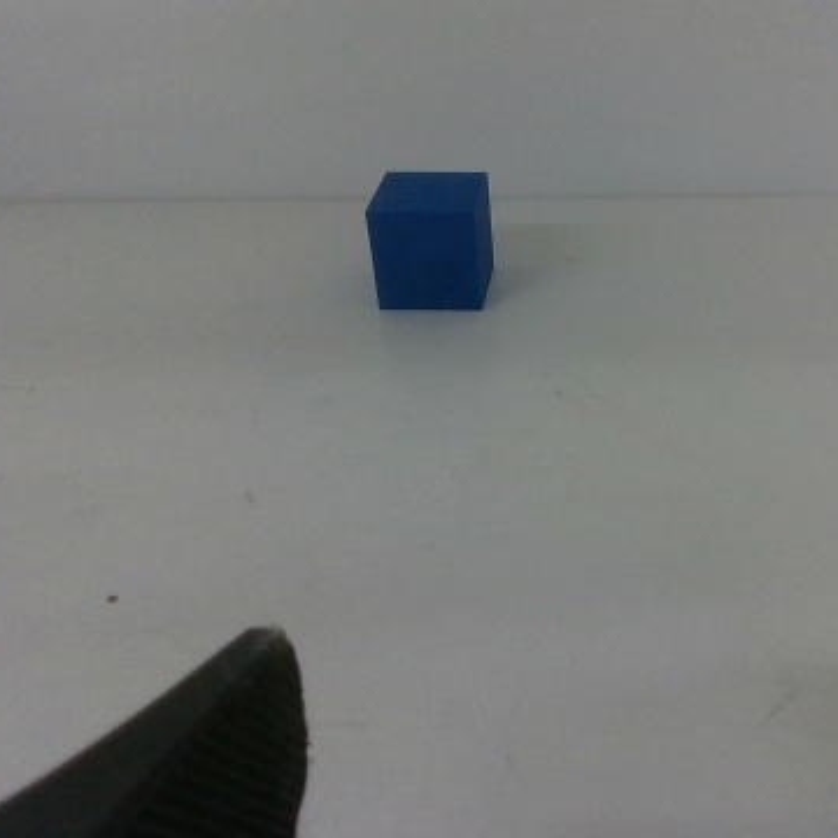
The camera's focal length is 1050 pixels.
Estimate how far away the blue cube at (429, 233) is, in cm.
51.3
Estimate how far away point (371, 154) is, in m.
0.635
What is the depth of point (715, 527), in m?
0.375
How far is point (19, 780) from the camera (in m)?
0.290
